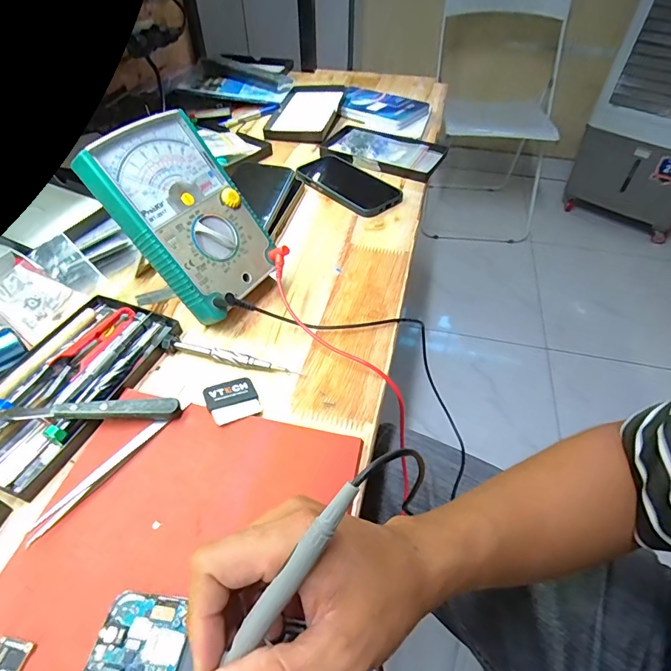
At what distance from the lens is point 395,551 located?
0.21 meters

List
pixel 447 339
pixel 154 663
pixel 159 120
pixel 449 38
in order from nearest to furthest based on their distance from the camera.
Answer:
pixel 154 663
pixel 159 120
pixel 447 339
pixel 449 38

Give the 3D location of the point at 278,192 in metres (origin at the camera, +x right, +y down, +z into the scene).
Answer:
(-0.073, -0.181, 0.527)

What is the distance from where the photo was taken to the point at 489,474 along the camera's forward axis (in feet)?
1.56

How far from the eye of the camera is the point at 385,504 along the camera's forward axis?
473 millimetres

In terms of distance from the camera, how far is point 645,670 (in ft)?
1.10

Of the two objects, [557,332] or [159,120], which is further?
[557,332]

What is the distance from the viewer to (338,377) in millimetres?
356

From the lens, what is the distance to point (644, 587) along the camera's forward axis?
38.5 centimetres

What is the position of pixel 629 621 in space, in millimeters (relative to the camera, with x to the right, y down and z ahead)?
(258, 251, 365)

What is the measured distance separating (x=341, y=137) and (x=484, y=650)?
0.70m

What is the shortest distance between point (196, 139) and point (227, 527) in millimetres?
329

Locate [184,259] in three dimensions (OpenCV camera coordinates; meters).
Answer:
(-0.129, -0.065, 0.355)

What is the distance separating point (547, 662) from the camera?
36.8cm

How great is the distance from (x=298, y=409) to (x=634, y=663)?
0.35 meters

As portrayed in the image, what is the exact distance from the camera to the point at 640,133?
1599 millimetres

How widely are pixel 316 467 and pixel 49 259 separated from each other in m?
0.31

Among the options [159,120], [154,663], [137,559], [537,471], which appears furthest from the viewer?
[159,120]

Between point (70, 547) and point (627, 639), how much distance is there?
0.45m

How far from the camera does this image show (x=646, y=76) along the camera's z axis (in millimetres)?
1486

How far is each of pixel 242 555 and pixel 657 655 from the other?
38.5 cm

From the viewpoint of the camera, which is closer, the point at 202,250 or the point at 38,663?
the point at 38,663

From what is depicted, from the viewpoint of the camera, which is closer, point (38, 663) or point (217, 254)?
point (38, 663)
